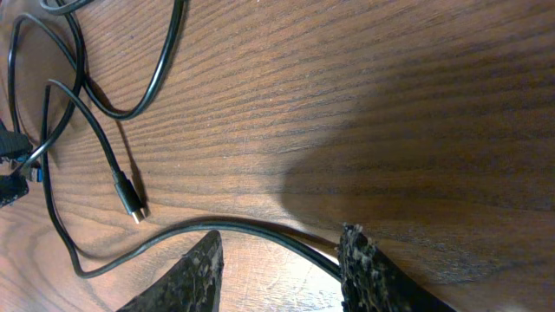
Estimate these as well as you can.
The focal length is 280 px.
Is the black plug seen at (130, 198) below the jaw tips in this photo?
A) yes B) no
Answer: B)
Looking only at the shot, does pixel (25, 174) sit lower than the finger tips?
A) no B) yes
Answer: A)
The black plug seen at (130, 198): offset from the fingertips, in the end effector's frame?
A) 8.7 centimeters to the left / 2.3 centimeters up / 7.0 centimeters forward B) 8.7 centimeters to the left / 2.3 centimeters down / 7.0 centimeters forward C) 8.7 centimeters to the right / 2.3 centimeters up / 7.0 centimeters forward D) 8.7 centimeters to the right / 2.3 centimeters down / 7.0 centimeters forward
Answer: B)
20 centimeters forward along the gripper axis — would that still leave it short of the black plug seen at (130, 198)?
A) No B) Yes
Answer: A)
